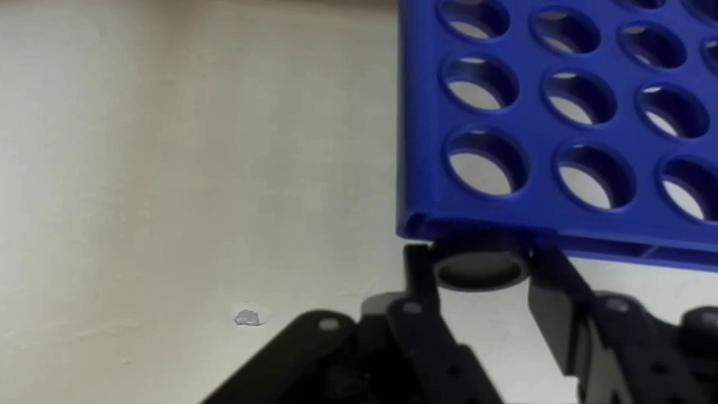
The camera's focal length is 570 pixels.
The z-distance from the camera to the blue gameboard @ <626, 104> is 17.7 centimeters.
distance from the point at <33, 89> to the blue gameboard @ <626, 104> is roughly 33.0 centimeters
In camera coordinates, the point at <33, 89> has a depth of 34.9 centimeters.
